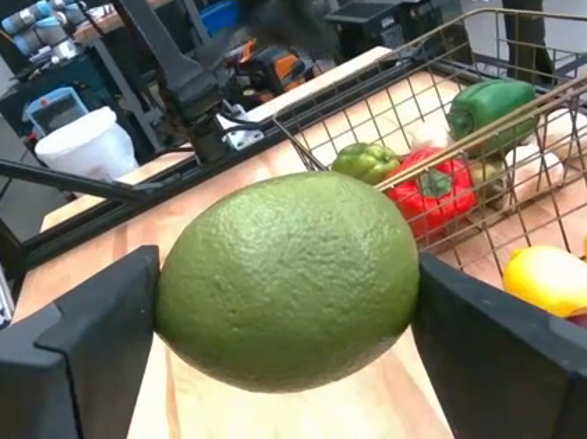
1. Is the green fruit at x=290, y=276 too wide to grasp if the fingers open to 0.043 m?
(A) No
(B) Yes
(B)
2. In comparison to the lemon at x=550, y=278, how is the green fruit at x=290, y=276 placed relative to the camera: farther or closer?
(A) farther
(B) closer
(B)
3. The green fruit at x=290, y=276 is where the lemon has to end up. Which way does it move, left or right?
(A) left
(B) right
(A)
